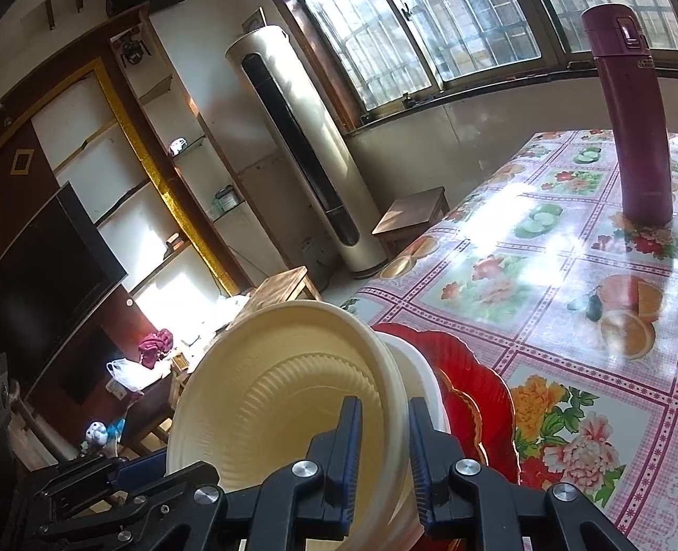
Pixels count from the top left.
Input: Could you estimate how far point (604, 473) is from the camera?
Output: 98 millimeters.
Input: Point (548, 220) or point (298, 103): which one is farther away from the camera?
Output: Point (298, 103).
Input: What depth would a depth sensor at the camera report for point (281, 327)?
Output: 179 millimeters.
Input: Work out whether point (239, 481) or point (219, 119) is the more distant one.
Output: Point (219, 119).
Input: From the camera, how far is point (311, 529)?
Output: 61 millimeters.
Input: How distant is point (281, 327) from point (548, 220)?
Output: 308 millimeters.
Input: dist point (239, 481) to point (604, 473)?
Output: 203 millimeters.
